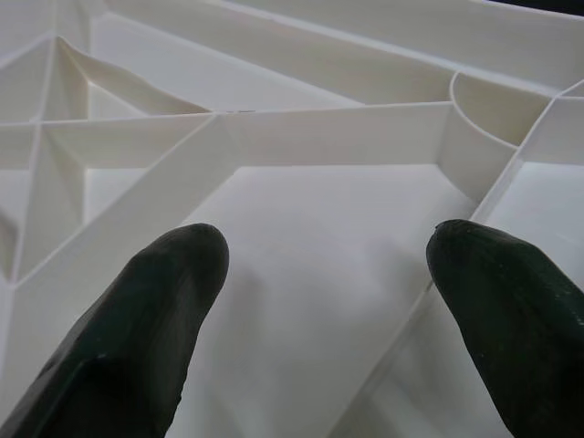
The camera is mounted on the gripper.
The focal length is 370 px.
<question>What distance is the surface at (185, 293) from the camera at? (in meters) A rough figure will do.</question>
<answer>Around 0.07 m.</answer>
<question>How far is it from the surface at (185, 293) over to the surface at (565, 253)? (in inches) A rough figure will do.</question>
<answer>I'd say 5 in.</answer>
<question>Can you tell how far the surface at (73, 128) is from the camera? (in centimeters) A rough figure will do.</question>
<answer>Approximately 17 cm.</answer>
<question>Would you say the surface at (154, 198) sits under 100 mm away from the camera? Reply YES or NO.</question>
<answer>NO</answer>
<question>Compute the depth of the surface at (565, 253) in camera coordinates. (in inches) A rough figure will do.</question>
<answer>It's 5 in away.</answer>
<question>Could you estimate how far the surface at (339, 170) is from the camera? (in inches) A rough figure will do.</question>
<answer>It's 6 in away.</answer>
